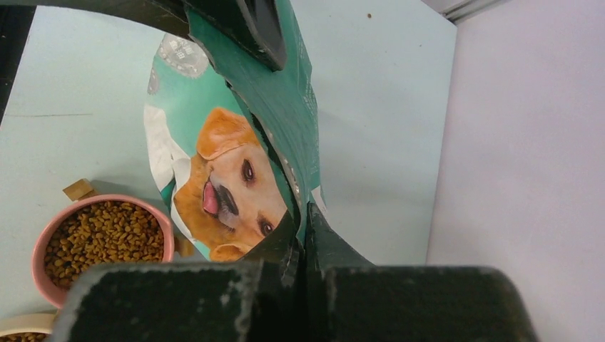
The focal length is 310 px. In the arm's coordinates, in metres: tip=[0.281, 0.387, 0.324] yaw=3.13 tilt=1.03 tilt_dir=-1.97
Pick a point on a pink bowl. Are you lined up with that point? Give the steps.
Pink bowl: at (56, 295)
Where the gripper would land, going straight down: (275, 203)
Error right in the image ≈ -0.128 m
Error up in the image ≈ -0.100 m
Image right, in the arm's axes = (cos(yaw), sin(yaw)) = (cos(3.13), sin(3.13)) = (-1.000, 0.012)
Image up, in the arm's axes = (-sin(yaw), cos(yaw)) = (-0.012, -1.000)
Move = error right × image right + error up × image up = -0.128 × (-1.000, 0.012) + (-0.100) × (-0.012, -1.000) = (0.129, 0.098) m
New position = tip + move = (0.281, 0.387) + (0.129, 0.098) = (0.410, 0.485) m
Distance to move = √(0.129² + 0.098²) = 0.162 m
Lined up (within 0.02 m)? 0.162 ≥ 0.02, so no
